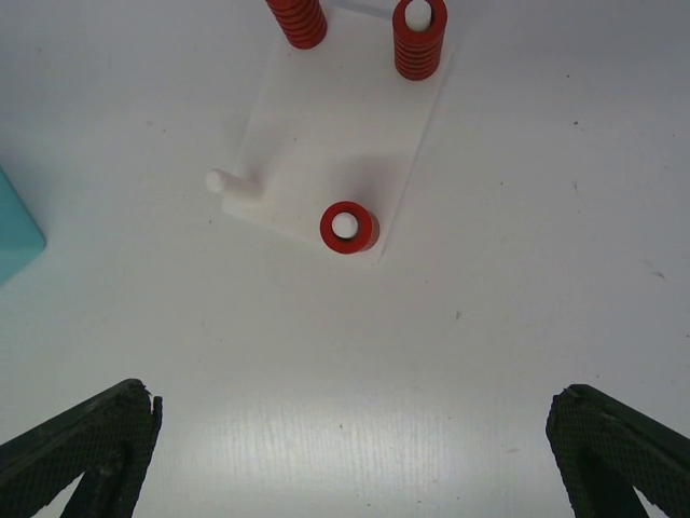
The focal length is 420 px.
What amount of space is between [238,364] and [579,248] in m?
0.25

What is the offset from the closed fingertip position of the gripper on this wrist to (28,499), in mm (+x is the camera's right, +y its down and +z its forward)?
(-46, 1, -36)

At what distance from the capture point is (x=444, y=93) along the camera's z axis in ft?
0.95

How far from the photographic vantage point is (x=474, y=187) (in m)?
0.29

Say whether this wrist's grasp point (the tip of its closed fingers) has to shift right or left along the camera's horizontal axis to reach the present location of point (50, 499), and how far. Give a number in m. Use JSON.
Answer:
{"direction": "left", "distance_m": 0.046}

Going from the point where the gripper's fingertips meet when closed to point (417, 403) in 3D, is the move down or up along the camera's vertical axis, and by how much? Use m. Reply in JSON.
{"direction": "down", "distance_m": 0.067}

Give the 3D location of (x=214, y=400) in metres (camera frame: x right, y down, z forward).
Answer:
(-0.100, 0.106, 0.318)

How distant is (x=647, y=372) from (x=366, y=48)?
0.29 m

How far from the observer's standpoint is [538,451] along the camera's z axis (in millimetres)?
284

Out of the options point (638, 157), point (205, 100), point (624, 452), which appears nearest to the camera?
point (624, 452)

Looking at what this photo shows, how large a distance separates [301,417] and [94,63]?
0.32m

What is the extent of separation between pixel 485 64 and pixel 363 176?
0.369ft

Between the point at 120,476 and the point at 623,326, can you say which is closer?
the point at 120,476

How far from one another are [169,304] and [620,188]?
1.080ft

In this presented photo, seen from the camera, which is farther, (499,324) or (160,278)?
(160,278)

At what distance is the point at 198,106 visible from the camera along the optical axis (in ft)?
1.04

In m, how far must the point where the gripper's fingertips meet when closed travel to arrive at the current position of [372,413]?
0.22

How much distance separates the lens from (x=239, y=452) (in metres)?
0.32

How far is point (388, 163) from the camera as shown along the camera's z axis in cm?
29.2

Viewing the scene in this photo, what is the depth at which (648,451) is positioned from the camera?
6.4cm

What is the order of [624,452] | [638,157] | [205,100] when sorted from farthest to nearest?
[205,100] → [638,157] → [624,452]

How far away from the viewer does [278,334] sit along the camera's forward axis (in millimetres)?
310

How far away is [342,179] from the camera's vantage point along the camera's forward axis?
29.7 cm

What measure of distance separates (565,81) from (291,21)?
184 millimetres

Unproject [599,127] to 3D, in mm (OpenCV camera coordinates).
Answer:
(167, -88, 276)

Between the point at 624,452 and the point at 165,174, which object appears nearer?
the point at 624,452

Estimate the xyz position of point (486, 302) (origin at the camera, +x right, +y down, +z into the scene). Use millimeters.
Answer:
(96, 29, 288)
